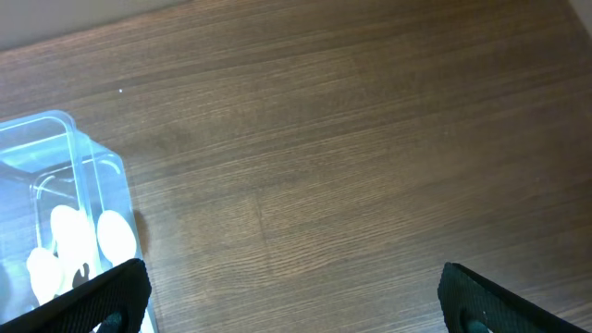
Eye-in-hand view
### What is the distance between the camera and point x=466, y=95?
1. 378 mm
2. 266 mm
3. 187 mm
1

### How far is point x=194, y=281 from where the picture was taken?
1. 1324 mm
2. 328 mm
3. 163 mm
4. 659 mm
2

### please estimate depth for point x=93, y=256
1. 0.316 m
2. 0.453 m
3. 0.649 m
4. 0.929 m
1

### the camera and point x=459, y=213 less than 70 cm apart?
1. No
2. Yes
2

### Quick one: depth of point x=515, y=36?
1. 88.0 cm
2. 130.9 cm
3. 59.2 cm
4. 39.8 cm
4

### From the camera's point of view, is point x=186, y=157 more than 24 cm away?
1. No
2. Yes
2

